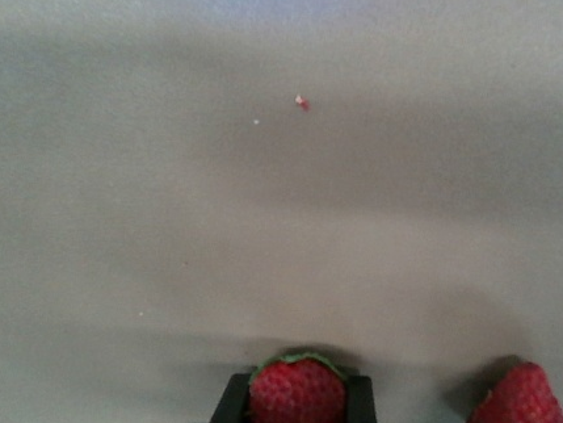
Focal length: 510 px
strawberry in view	Yes
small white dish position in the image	Not in this picture
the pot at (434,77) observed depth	Can't see any pot
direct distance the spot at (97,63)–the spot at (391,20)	7.4 cm
